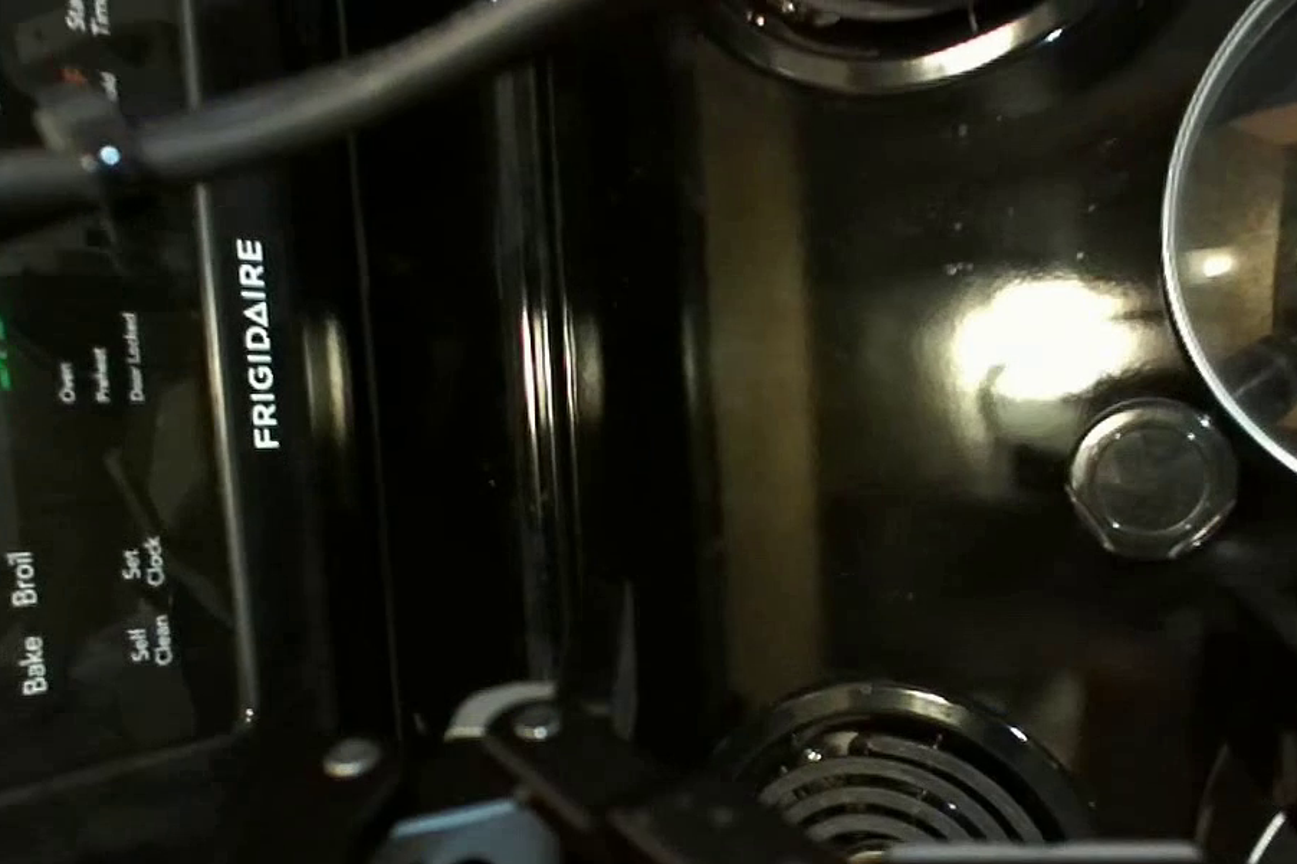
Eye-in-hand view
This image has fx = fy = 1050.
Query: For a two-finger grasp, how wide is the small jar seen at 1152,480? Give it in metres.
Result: About 0.043 m, judging by the image.
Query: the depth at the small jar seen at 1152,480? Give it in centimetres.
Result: 28.7 cm, roughly.
